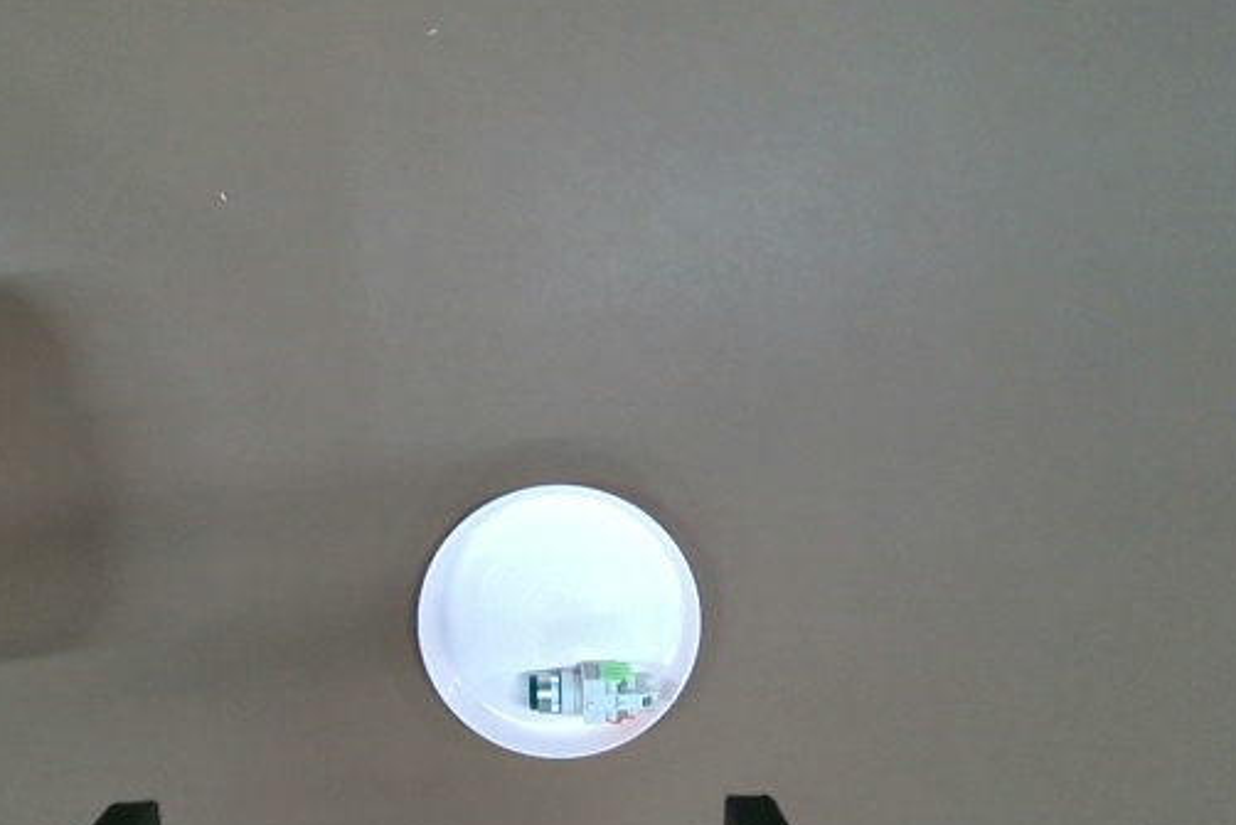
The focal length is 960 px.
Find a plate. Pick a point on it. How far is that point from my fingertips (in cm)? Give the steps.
Where the fingertips would meet: at (444, 816), depth ≈ 16.4 cm
Plate: at (555, 577), depth ≈ 63.0 cm
Forward = object depth - fingertip depth = 63.0 - 16.4 = 46.6 cm
Right of the fingertips ≈ 4.2 cm
Down from the fingertips ≈ 1.2 cm
Distance = √(forward² + right² + down²) = √(46.6² + 4.2² + 1.2²) = 46.8 cm
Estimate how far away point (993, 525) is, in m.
0.620
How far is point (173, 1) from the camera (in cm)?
58.9
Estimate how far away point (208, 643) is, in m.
0.649
